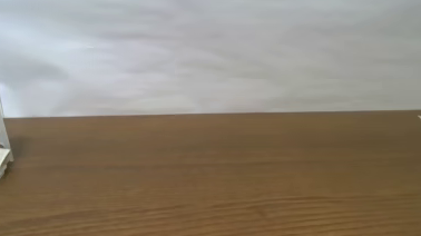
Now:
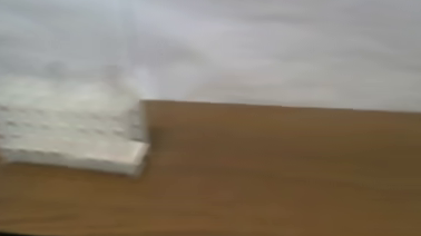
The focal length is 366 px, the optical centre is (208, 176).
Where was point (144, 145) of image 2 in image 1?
[5, 150]
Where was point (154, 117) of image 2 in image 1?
[19, 130]
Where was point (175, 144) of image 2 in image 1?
[41, 150]
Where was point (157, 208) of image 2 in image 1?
[21, 202]
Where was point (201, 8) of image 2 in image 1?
[56, 27]
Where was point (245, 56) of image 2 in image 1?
[103, 70]
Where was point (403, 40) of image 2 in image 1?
[232, 53]
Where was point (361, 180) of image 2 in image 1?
[209, 163]
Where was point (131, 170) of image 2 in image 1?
out of view
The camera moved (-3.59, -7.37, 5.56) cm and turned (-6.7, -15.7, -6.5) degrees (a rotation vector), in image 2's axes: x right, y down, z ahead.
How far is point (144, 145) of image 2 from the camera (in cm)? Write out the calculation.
In image 1: (5, 150)
Lens distortion: small
Without the rotation = (5, 150) rotated by (6.7, 15.7, 6.5) degrees = (125, 95)
Disparity in y = 95 - 145 = -50 px
Pixels from centre = 95 - 176 = -81 px
Depth = (focal length × move down - pixels from centre × move ahead) / disparity = (366 × (-7.37) - (-81) × 5.56) / (-50) = (-2697.42 - (-450.36)) / (-50) = -2247.06 / (-50) = 44.9 cm
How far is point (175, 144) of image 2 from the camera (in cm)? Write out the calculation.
In image 1: (41, 150)
Lens distortion: small
Without the rotation = (41, 150) rotated by (6.7, 15.7, 6.5) degrees = (155, 98)
Disparity in y = 98 - 144 = -46 px
Pixels from centre = 98 - 176 = -78 px
Depth = (focal length × move down - pixels from centre × move ahead) / disparity = (366 × (-7.37) - (-78) × 5.56) / (-46) = (-2697.42 - (-433.68)) / (-46) = -2263.74 / (-46) = 49.2 cm
